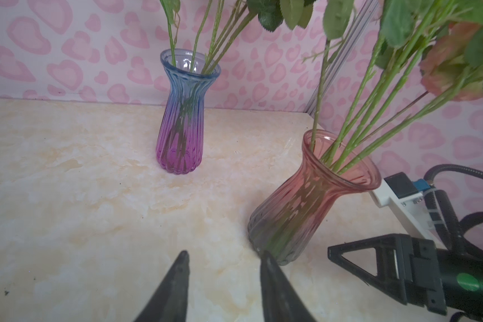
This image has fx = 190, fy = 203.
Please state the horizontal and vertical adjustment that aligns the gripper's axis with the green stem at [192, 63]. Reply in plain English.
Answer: To center the green stem at [192, 63] on the tool axis, the gripper moves 5.2 centimeters left and 7.1 centimeters up.
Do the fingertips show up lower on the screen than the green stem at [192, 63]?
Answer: Yes.
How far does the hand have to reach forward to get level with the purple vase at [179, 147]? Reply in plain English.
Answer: The axial distance from the jaws to the purple vase at [179, 147] is 28.4 centimeters.
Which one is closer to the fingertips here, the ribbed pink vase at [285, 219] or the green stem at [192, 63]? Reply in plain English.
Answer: If you compare the ribbed pink vase at [285, 219] and the green stem at [192, 63], the one nearest the gripper jaws is the ribbed pink vase.
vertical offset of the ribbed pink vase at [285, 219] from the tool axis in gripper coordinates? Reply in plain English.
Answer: The up/down move of the end effector in its own frame that lines it up with the ribbed pink vase at [285, 219] is 12.1 centimeters down.
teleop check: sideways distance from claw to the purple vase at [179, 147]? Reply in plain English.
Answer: To line the gripper up with the purple vase at [179, 147], it needs to move 8.5 centimeters left.
